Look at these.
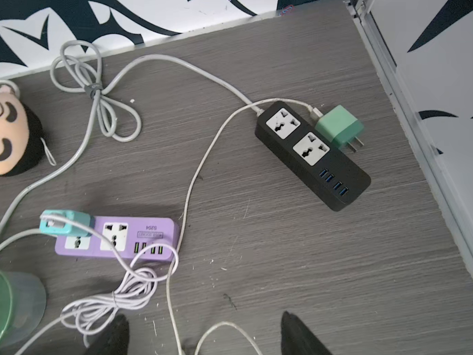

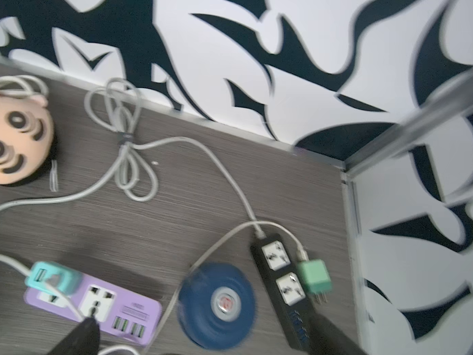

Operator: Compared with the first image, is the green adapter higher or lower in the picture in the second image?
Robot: Lower.
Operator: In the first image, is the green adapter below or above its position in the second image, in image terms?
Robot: Above.
